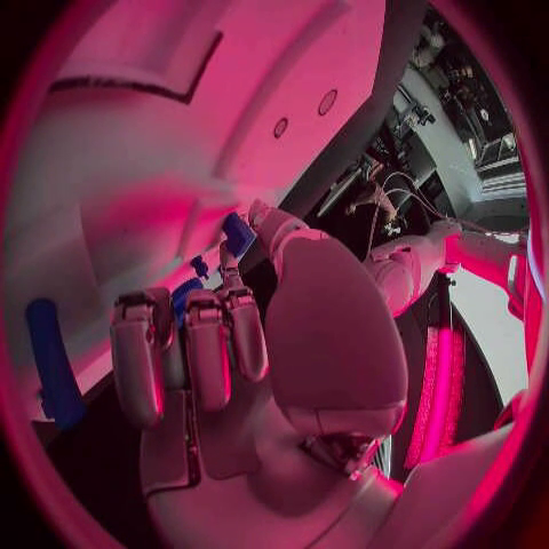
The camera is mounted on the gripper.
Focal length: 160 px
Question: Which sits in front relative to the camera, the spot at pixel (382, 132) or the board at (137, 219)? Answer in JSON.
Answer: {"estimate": "board at (137, 219)"}

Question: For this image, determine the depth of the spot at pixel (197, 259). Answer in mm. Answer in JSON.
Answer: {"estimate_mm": 147}

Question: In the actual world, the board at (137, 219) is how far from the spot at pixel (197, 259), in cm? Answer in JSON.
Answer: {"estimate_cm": 8.9}

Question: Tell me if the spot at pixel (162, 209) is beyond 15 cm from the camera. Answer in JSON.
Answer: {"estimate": false}

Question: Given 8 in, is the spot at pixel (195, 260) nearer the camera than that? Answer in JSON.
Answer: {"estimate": true}

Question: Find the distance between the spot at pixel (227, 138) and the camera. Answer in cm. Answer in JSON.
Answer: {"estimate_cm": 6.9}

